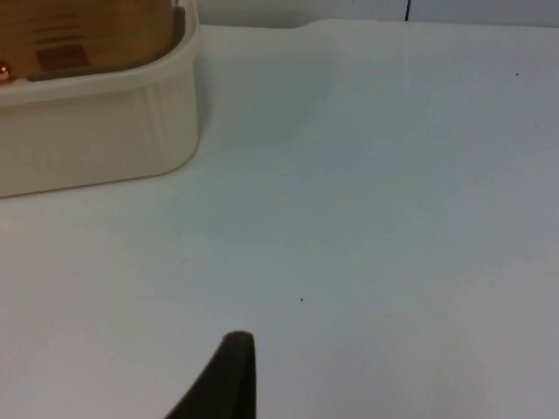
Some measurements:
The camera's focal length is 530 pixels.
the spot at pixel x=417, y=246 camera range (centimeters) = 48
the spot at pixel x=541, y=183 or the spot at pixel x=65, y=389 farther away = spot at pixel x=541, y=183
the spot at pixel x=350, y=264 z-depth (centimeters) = 47
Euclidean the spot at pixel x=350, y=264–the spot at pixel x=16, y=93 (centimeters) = 30
